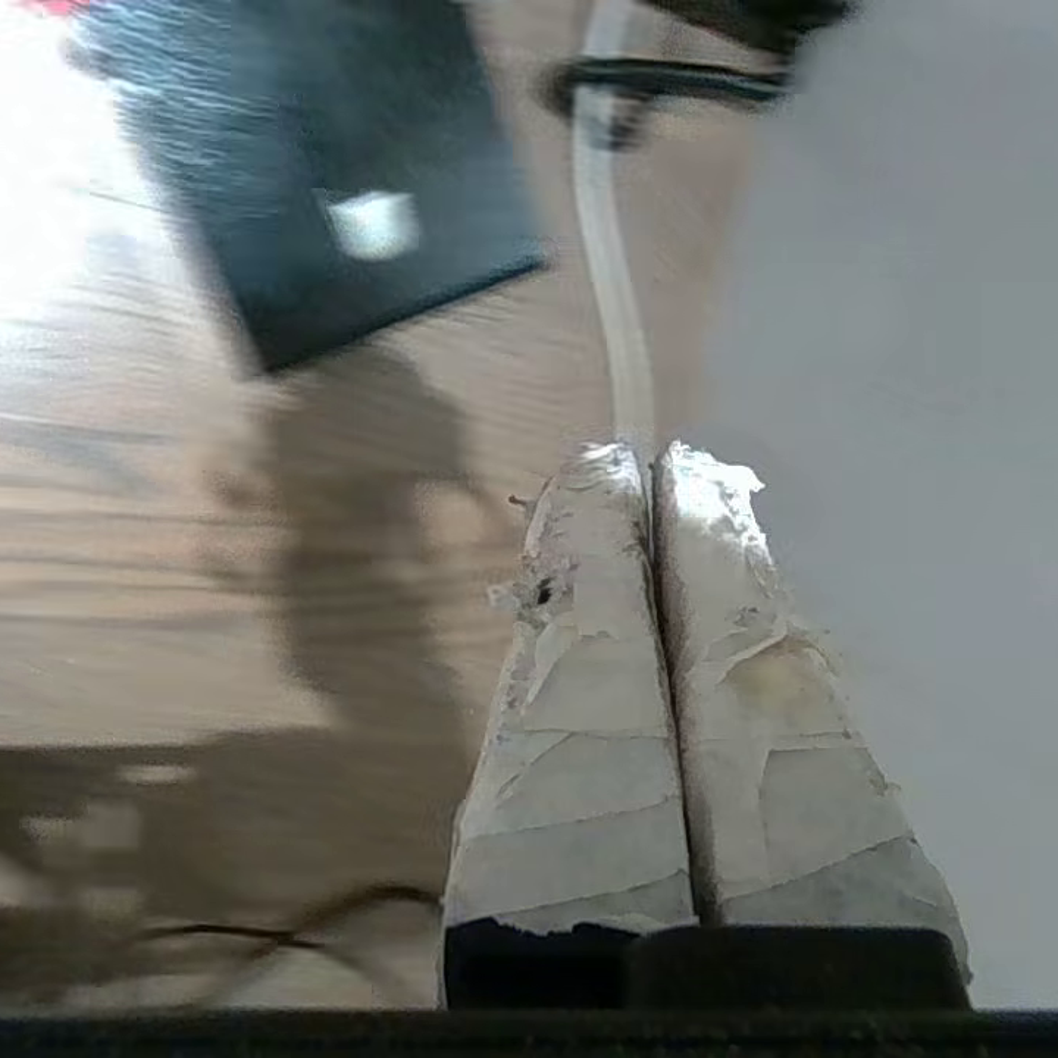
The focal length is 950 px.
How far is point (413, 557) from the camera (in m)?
0.663
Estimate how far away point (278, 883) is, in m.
0.687
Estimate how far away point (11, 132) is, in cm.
49.5
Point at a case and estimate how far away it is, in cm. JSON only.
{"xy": [326, 162], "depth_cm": 42.7}
